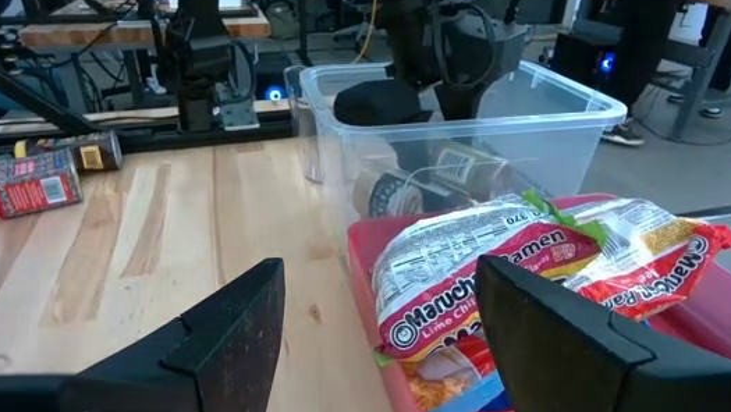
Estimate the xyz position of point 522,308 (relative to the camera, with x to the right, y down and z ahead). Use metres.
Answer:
(0.032, 0.021, 0.094)

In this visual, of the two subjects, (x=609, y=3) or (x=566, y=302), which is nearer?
(x=566, y=302)

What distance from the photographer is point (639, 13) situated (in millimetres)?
2599

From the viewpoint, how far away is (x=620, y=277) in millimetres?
256

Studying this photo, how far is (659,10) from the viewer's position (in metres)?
2.53

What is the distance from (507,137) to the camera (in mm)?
382

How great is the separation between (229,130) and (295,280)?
0.33m

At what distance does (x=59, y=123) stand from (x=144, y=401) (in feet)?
2.19

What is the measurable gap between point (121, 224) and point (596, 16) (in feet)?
12.07

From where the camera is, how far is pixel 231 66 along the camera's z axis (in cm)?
62.0

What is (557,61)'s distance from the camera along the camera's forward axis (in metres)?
3.14

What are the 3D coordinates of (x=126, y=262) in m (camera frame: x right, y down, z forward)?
(-0.226, 0.053, 0.422)

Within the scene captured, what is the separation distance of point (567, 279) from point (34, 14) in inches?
72.24

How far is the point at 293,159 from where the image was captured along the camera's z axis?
24.65 inches

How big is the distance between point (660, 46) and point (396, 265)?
9.932ft

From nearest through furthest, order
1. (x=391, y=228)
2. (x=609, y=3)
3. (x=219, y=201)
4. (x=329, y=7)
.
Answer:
(x=391, y=228), (x=219, y=201), (x=609, y=3), (x=329, y=7)

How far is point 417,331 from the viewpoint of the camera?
246 mm

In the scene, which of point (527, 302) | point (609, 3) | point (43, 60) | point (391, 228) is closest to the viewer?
point (527, 302)

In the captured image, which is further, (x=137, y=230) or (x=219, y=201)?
(x=219, y=201)

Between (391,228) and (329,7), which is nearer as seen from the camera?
(391,228)

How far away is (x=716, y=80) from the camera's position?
2.96 m

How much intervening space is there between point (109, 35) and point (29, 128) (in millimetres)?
979

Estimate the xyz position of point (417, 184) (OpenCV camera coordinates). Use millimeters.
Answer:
(43, -18, 385)
